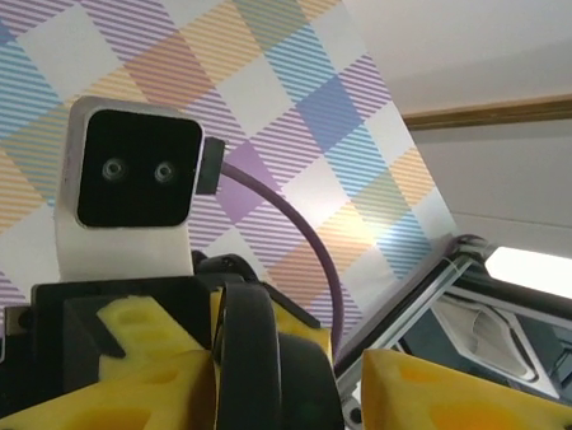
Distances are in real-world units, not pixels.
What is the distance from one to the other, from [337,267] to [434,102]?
1905mm

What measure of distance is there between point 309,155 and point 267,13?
0.215 meters

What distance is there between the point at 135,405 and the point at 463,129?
2536mm

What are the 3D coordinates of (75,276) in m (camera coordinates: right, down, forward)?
(-0.076, 0.022, 0.181)

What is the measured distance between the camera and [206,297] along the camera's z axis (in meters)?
0.170

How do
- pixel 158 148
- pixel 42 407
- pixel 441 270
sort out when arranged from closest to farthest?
1. pixel 42 407
2. pixel 158 148
3. pixel 441 270

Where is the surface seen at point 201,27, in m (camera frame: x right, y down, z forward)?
(-0.114, -0.254, 0.660)

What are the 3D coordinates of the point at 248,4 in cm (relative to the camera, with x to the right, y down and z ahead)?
(-5.2, -29.5, 68.3)

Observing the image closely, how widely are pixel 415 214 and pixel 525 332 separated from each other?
2.926 metres

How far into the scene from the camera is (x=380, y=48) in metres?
2.476

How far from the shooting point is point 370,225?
32.22 inches

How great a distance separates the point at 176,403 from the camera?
71mm

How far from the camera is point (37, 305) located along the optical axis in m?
0.154

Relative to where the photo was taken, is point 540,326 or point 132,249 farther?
point 540,326

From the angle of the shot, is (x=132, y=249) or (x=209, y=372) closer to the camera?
(x=209, y=372)

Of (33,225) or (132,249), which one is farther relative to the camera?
(33,225)

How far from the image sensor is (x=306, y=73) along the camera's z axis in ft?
2.409

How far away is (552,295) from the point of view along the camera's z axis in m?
0.686

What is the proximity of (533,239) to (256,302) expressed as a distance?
2.810 m

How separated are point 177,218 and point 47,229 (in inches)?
19.40

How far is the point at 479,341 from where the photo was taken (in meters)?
3.774

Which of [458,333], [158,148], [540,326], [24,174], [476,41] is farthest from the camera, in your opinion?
[458,333]

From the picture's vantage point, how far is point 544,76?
187.7 centimetres
